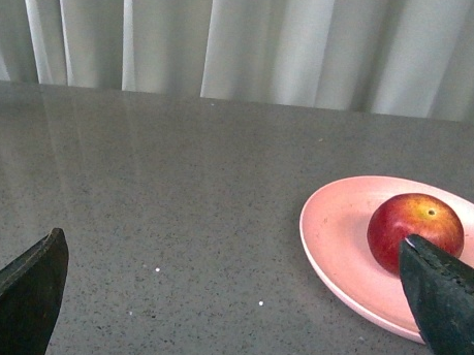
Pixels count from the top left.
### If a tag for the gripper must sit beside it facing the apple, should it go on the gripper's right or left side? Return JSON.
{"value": "right"}

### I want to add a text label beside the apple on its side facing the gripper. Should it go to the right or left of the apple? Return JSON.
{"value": "left"}

